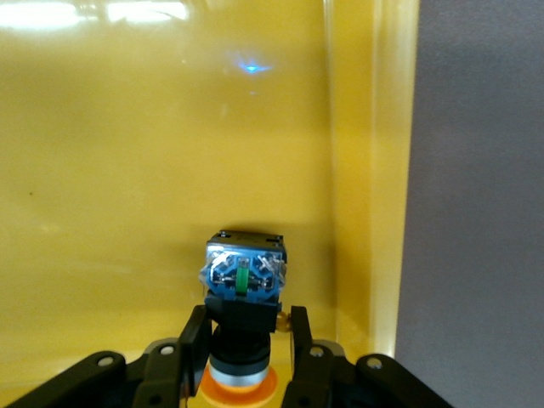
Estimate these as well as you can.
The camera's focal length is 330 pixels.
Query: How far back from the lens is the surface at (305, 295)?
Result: 18.7 centimeters
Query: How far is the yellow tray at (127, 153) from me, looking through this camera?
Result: 14.9 centimeters
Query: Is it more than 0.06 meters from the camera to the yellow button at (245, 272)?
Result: yes
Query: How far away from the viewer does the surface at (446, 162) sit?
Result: 15.5 centimeters
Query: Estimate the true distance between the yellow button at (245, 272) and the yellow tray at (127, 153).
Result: 7.6 centimeters
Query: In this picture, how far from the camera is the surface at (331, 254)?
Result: 17.6 centimeters
